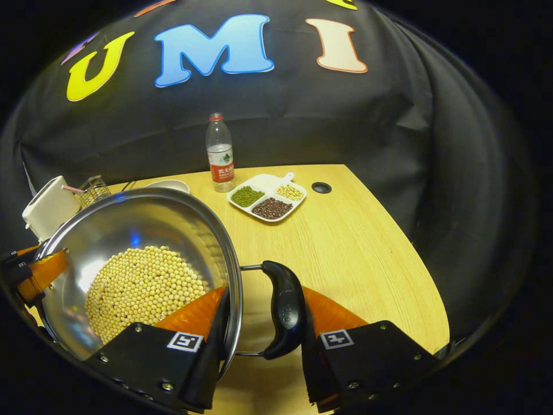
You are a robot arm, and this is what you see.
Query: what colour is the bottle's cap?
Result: Red
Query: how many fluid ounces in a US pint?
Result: There are 16 US fluid ounces in a US pint.
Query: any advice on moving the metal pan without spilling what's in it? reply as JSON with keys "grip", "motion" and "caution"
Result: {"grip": "hold it firmly by the black handle", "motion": "lift slowly and keep it level", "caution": "tilting it could let the contents roll out"}
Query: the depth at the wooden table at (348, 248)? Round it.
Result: about 0.32 meters
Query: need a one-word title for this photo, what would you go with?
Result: Beans
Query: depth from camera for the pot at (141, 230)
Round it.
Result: about 0.19 meters
